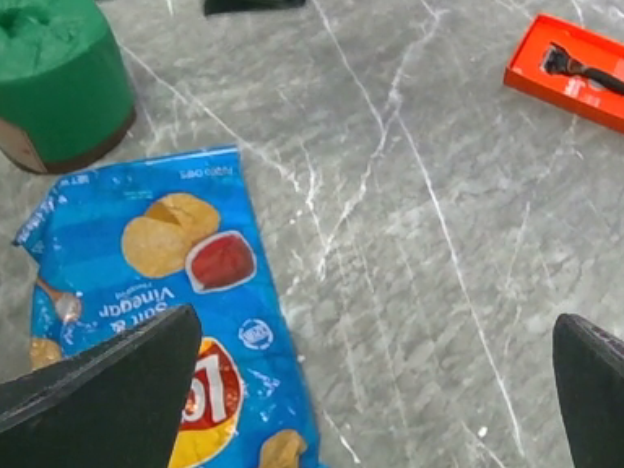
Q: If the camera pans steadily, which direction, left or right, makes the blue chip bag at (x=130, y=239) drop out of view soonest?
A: right
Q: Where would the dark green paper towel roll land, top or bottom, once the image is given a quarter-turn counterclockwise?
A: bottom
